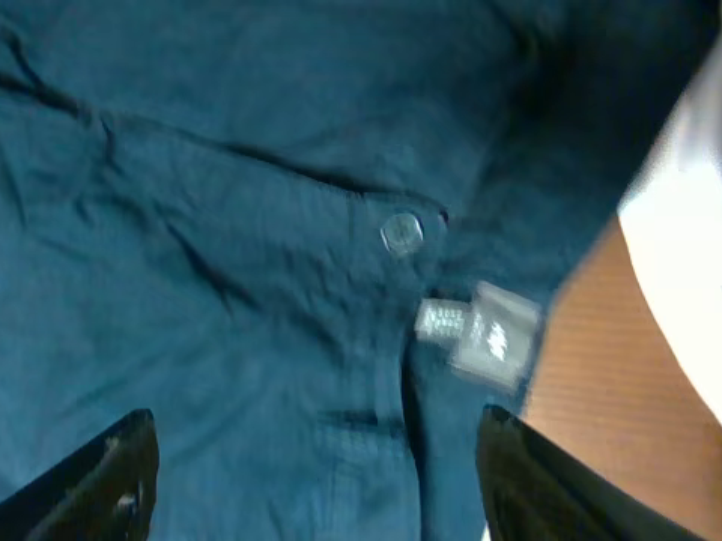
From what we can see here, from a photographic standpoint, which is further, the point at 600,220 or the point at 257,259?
the point at 257,259

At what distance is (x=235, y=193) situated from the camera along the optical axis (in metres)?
0.248

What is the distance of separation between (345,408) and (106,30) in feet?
0.795

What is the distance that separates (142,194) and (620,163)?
0.231 meters

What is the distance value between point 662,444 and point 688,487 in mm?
20

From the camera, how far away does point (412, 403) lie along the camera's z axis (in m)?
0.230

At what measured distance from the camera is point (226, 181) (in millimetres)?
248

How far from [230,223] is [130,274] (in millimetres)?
67

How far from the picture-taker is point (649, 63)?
20.5 centimetres

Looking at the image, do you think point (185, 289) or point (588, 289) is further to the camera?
point (185, 289)

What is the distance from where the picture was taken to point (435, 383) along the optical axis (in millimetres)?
227

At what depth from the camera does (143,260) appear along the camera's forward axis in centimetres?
25.8

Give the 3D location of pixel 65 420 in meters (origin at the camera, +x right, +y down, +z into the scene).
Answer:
(-0.174, 0.088, 0.270)

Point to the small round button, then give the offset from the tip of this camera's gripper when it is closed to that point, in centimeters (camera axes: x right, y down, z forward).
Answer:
(400, 232), offset (2.8, -5.3, 13.9)

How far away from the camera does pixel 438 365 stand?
0.746 feet

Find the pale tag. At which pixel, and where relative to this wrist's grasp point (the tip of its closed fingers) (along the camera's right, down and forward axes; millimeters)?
(480,331), offset (62, -7, 129)

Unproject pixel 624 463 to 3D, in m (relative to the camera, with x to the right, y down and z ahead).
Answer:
(0.112, 0.083, 0.220)

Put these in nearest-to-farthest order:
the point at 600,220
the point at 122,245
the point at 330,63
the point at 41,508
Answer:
the point at 41,508 < the point at 600,220 < the point at 330,63 < the point at 122,245

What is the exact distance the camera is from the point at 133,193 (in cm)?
25.8
